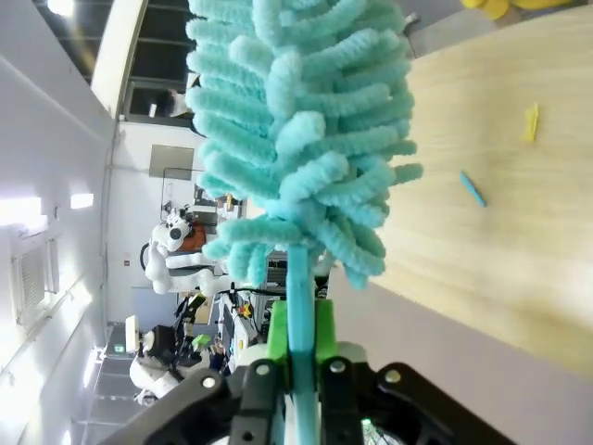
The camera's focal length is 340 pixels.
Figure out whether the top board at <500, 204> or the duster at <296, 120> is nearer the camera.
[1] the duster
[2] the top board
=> 1
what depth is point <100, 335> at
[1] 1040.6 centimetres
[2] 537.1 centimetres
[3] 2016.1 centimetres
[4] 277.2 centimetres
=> 2
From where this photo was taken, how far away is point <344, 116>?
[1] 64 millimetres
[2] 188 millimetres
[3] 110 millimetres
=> 3
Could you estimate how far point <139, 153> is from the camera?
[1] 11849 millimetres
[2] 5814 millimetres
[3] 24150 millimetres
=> 2
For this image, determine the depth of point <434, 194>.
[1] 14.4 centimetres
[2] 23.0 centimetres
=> 2
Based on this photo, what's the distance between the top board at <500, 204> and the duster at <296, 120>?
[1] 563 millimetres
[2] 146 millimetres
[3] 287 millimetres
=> 2
